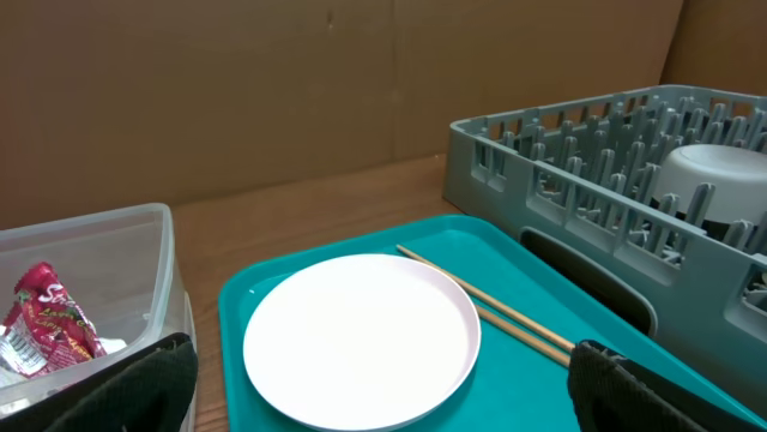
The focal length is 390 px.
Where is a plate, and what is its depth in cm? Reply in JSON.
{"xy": [361, 343], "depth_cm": 31.4}
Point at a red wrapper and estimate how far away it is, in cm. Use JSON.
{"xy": [49, 342], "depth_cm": 24.4}
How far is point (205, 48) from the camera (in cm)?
49.6
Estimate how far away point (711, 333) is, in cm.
27.5
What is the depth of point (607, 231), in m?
0.340
